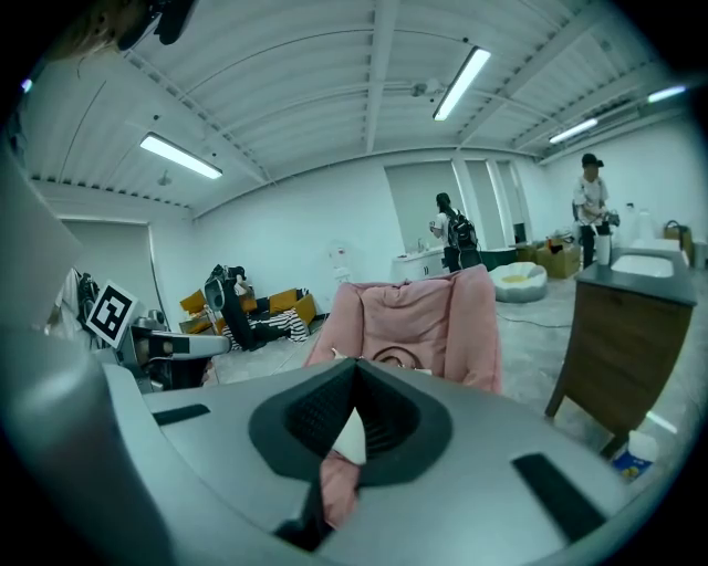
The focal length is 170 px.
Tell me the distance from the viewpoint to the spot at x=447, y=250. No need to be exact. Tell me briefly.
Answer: Looking through the camera, the spot at x=447, y=250 is about 1.9 m away.
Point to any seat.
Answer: x=444, y=320
